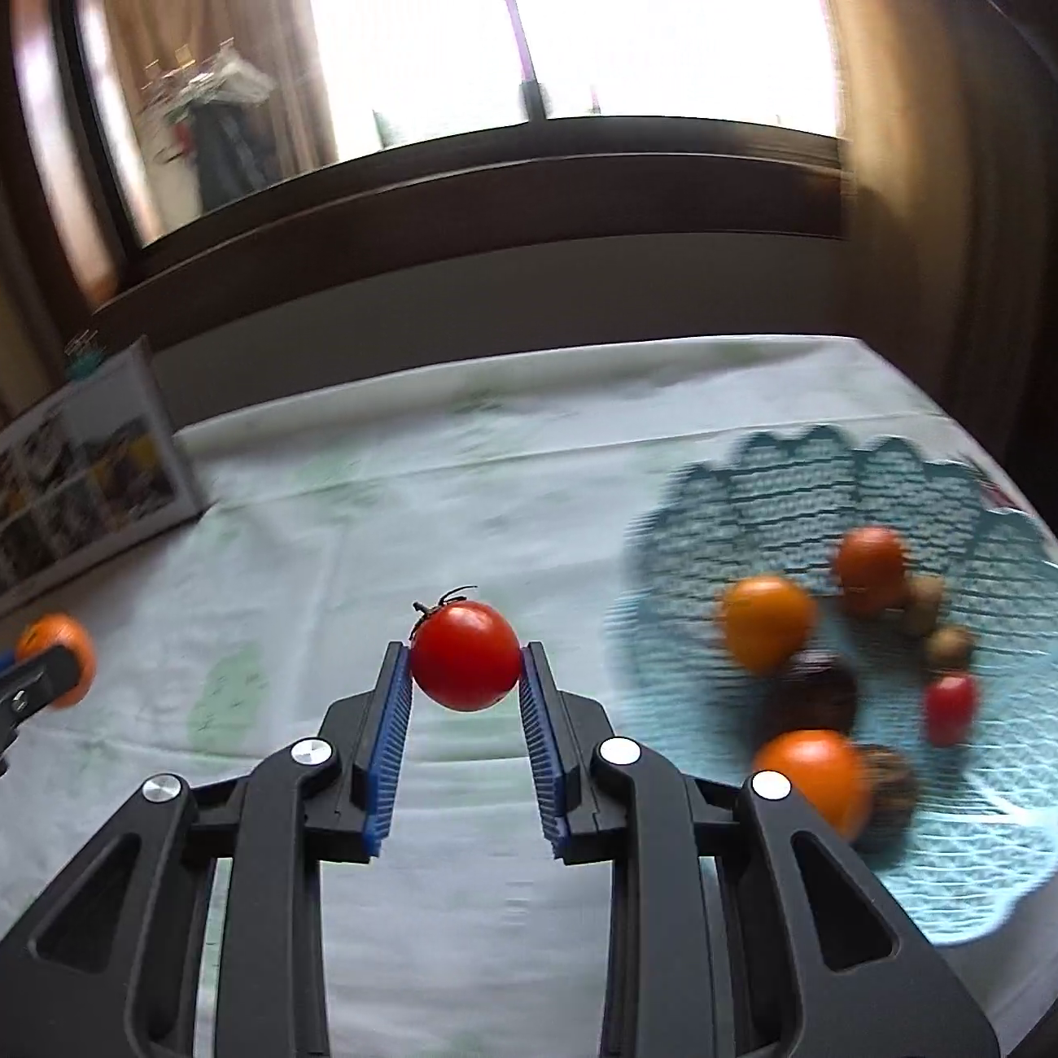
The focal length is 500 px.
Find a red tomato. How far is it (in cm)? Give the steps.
Location: (465, 656)
Opposite edges: (425, 615), (505, 696)
Size in pixels = √((505 - 425)² + (696 - 615)²) = 114 px
True size ≈ 2.8 cm
Distance = focal length · true size / size in pixels = 500 · 2.8 / 114 = 12.3 cm
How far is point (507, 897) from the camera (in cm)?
13.5
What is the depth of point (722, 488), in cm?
18.9
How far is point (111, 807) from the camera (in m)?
0.178
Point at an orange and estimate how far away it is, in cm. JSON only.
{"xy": [63, 628], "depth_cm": 15.6}
